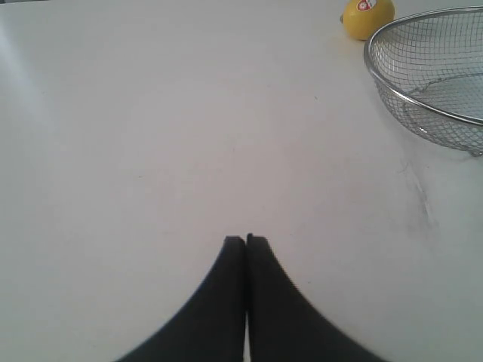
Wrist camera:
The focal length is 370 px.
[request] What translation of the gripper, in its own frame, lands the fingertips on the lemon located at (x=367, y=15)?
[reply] Right: 6.0 inches, up: 3.2 inches, forward: 15.3 inches
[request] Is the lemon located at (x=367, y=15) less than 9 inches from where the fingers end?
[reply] Nope
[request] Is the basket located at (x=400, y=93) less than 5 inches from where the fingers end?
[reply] Nope
